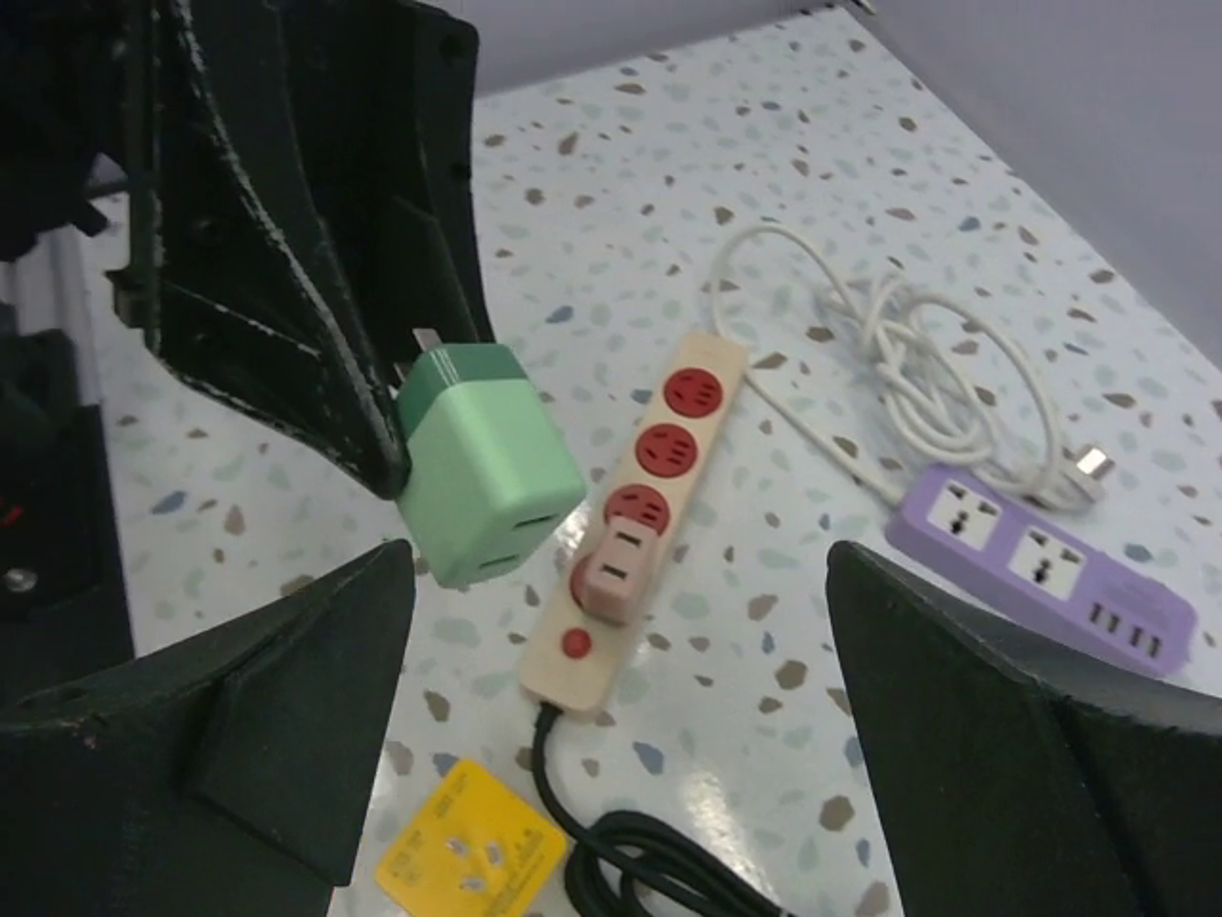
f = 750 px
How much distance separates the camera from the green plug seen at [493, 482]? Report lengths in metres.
around 0.156 metres
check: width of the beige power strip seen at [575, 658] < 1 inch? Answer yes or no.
no
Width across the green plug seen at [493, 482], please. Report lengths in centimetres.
around 4.0 centimetres
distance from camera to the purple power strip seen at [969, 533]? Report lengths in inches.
around 16.4 inches
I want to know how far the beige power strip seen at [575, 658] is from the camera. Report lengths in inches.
around 14.9 inches
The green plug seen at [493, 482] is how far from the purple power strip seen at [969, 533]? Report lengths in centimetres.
around 34.1 centimetres
